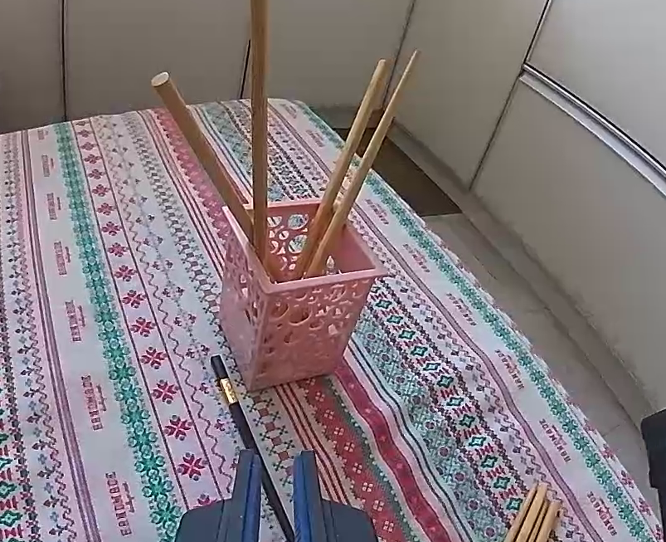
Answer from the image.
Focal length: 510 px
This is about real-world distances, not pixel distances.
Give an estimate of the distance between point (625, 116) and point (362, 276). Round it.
29 inches
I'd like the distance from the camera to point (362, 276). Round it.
11 inches
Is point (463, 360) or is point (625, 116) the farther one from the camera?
point (625, 116)
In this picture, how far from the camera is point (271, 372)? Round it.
13 inches
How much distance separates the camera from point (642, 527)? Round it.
12 inches
